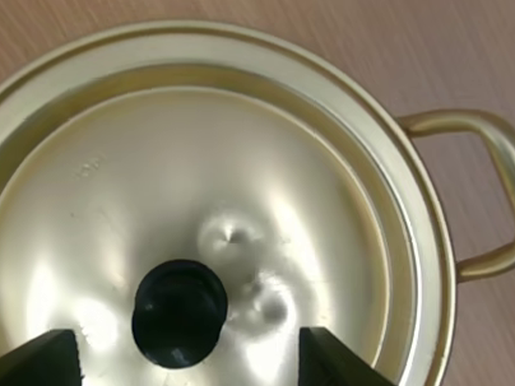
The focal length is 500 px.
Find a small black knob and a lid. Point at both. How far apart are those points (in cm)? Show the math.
Small black knob: at (180, 301), depth ≈ 13.5 cm
Lid: at (170, 173), depth ≈ 15.3 cm
Gap across the image ≈ 3.7 cm
Depth gap = 15.3 − 13.5 = 1.8 cm
Total distance = √(gap across the image² + depth gap²) = √(3.7² + 1.8²) = 4.1 cm
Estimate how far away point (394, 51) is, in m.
0.227
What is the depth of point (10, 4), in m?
0.215
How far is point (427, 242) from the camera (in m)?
0.157
